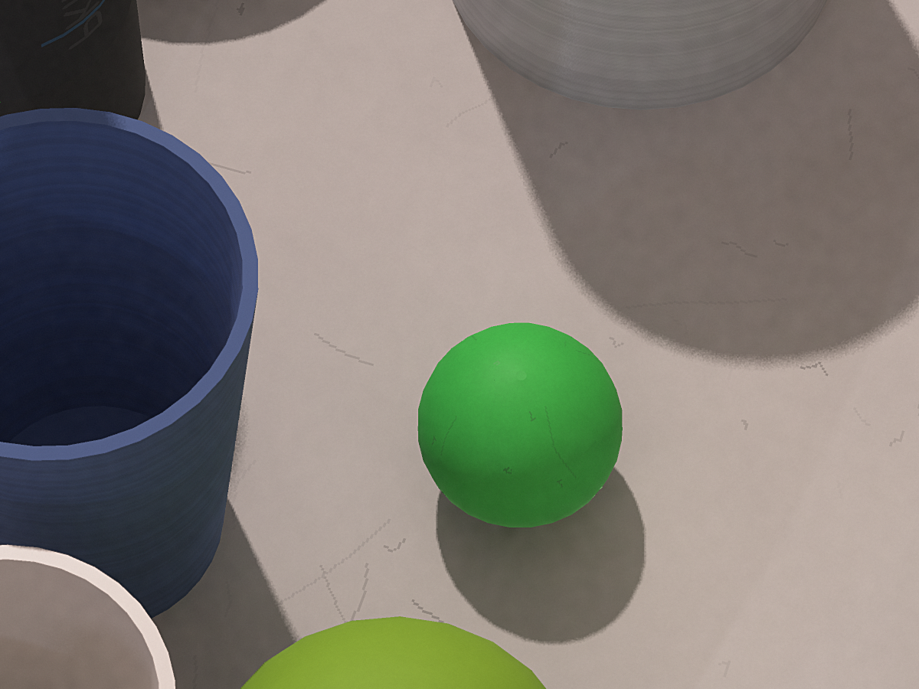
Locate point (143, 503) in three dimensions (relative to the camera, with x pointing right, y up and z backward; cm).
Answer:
(-6.1, -3.1, -80.4)

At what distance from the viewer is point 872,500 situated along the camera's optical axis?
879 mm

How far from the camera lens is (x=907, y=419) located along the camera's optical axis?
0.889 m

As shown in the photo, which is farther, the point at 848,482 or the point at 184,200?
the point at 848,482

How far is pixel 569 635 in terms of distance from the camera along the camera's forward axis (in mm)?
864

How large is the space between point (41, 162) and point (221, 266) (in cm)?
4.1

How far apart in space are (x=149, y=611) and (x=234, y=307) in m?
0.084

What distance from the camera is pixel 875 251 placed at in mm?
909

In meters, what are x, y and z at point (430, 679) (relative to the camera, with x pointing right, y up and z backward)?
(-0.005, -0.063, -0.782)

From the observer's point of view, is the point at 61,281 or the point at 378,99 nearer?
the point at 61,281

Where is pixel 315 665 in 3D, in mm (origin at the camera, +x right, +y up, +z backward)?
(-27, -61, -788)

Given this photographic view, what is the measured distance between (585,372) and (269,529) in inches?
3.07

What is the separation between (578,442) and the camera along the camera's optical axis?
0.846 meters

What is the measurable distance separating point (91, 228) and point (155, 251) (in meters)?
0.014

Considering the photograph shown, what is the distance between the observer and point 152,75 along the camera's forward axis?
932 millimetres

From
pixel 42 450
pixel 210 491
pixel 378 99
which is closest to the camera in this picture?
pixel 42 450

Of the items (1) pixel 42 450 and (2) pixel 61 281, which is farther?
(2) pixel 61 281

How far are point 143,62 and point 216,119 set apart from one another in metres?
0.021

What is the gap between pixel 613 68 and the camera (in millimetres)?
914

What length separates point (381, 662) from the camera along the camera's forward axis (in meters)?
0.785

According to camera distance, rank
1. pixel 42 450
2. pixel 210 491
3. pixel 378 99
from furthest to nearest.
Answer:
pixel 378 99 → pixel 210 491 → pixel 42 450

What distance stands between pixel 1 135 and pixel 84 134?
16 mm

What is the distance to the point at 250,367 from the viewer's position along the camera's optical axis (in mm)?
895
